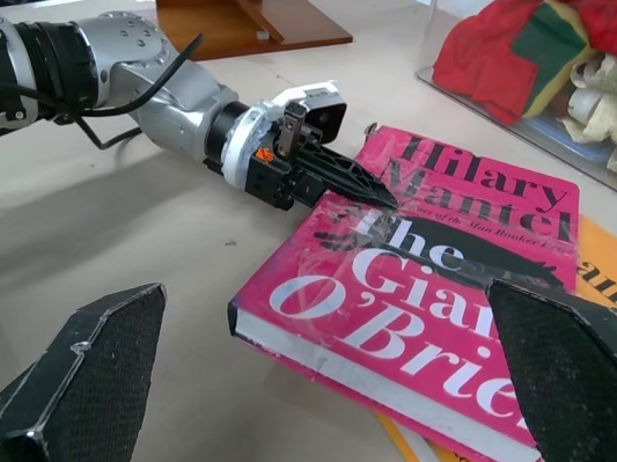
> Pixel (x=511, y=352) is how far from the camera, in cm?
Around 9.4 cm
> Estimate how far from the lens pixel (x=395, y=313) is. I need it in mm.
Around 231 mm
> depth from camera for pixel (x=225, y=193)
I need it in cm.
Around 36.5 cm
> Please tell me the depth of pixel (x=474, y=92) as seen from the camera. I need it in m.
Around 0.509 m
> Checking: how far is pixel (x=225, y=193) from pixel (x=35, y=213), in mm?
Around 143 mm
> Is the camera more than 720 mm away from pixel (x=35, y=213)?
No
